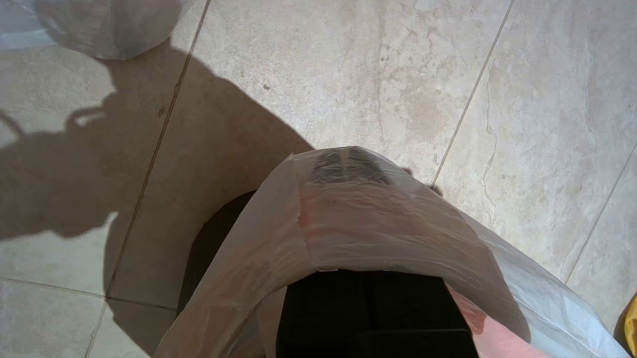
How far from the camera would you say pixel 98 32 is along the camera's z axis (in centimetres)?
25.7

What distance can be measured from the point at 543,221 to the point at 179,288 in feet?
1.627

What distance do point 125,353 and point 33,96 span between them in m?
0.268

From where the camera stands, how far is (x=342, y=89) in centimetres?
39.7

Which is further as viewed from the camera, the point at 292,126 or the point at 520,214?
the point at 520,214

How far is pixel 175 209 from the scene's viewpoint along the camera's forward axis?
36.9 centimetres

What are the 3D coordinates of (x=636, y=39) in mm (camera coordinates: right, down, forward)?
(437, -192, 520)

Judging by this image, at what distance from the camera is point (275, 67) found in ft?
1.212

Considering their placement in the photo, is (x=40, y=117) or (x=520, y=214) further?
(x=520, y=214)

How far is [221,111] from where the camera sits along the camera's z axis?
0.363 meters

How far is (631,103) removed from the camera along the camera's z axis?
54.5cm

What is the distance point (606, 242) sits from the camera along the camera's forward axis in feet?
1.963

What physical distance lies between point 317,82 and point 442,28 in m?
0.160

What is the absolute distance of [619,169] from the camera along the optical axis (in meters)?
0.568

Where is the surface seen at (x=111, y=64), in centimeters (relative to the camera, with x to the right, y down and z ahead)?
(-18.7, -10.2, 32.5)

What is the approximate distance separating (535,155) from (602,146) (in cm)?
12.7

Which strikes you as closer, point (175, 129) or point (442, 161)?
point (175, 129)

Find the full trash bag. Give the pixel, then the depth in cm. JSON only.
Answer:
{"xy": [64, 9], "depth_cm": 22.7}
